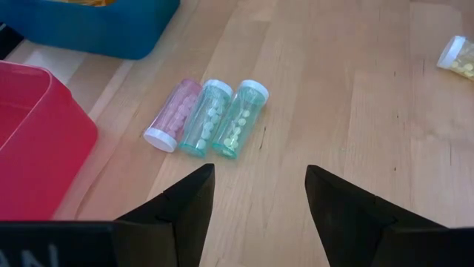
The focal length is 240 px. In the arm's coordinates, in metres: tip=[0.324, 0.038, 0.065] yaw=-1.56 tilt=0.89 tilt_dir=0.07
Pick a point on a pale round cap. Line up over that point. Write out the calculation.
Pale round cap: pixel (158, 138)
Spot straight below the gripper: (260, 215)
Gap right in the picture ≈ -0.077 m
Gap up in the picture ≈ 0.054 m
Picture right, in the arm's axes = (cos(yaw), sin(yaw)) = (cos(-1.56), sin(-1.56)) = (0.011, -1.000)
Picture up, in the arm's axes = (-sin(yaw), cos(yaw)) = (1.000, 0.011)
Move = gap right × picture right + gap up × picture up = -0.077 × (0.011, -1.000) + 0.054 × (1.000, 0.011) = (0.053, 0.078) m
New position = tip + move = (0.324, 0.038) + (0.053, 0.078) = (0.377, 0.116) m
Length of the move = √(0.053² + 0.078²) = 0.094 m
Lined up already (within 0.02 m)? 0.094 ≥ 0.02, so no
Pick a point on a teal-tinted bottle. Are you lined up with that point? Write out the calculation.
Teal-tinted bottle: pixel (250, 97)
Spot straight below the gripper: (260, 215)
Gap right in the picture ≈ -0.005 m
Gap up in the picture ≈ 0.089 m
Picture right, in the arm's axes = (cos(yaw), sin(yaw)) = (cos(-1.56), sin(-1.56)) = (0.011, -1.000)
Picture up, in the arm's axes = (-sin(yaw), cos(yaw)) = (1.000, 0.011)
Move = gap right × picture right + gap up × picture up = -0.005 × (0.011, -1.000) + 0.089 × (1.000, 0.011) = (0.089, 0.006) m
New position = tip + move = (0.324, 0.038) + (0.089, 0.006) = (0.413, 0.044) m
Length of the move = √(0.089² + 0.006²) = 0.089 m
Lined up (within 0.02 m)? 0.089 ≥ 0.02, so no
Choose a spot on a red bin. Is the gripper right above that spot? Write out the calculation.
Red bin: pixel (48, 129)
Spot straight below the gripper: (260, 215)
Gap right in the picture ≈ -0.144 m
Gap up in the picture ≈ 0.048 m
Picture right, in the arm's axes = (cos(yaw), sin(yaw)) = (cos(-1.56), sin(-1.56)) = (0.011, -1.000)
Picture up, in the arm's axes = (-sin(yaw), cos(yaw)) = (1.000, 0.011)
Move = gap right × picture right + gap up × picture up = -0.144 × (0.011, -1.000) + 0.048 × (1.000, 0.011) = (0.046, 0.145) m
New position = tip + move = (0.324, 0.038) + (0.046, 0.145) = (0.370, 0.183) m
Length of the move = √(0.046² + 0.145²) = 0.152 m
Lined up (within 0.02 m)? 0.152 ≥ 0.02, so no
